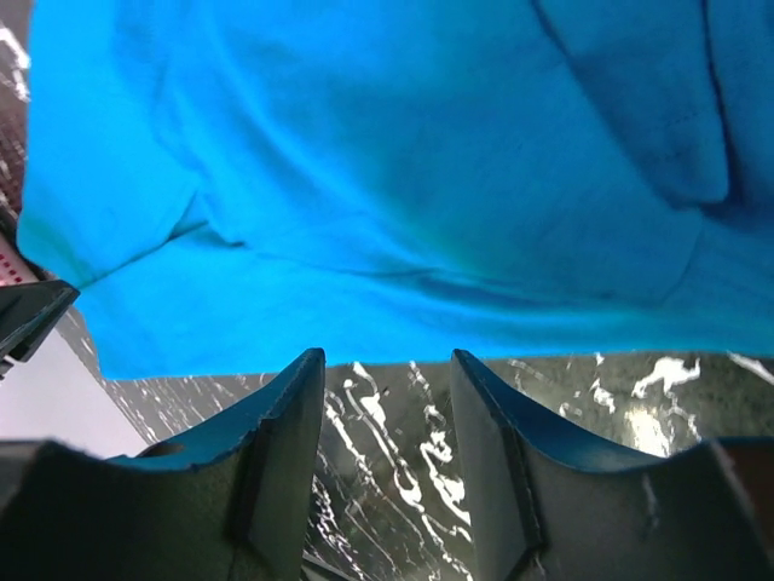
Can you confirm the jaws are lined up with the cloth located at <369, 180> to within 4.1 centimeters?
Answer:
Yes
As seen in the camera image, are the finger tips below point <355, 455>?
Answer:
No.
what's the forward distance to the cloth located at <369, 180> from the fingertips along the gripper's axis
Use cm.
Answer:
5.2 centimeters.
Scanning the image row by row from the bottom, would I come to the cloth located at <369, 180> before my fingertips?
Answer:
No.
